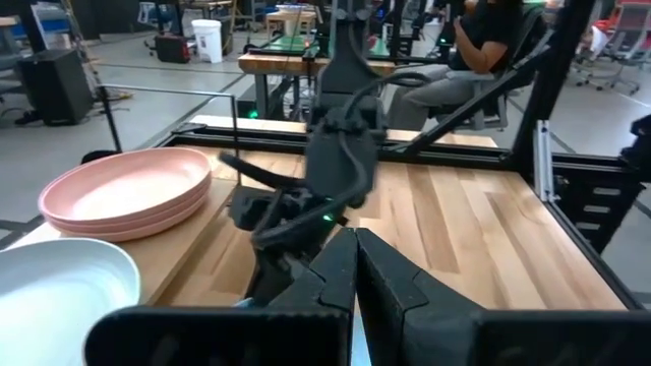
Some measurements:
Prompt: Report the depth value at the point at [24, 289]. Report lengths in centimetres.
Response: 29.7 cm

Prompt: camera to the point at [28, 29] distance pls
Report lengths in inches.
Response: 122.8 in

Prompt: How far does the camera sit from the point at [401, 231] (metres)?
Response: 0.485 m

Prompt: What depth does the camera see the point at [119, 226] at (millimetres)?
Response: 353 mm

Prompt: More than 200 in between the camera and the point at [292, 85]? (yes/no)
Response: No

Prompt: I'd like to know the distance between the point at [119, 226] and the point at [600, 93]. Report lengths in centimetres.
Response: 509.6 cm

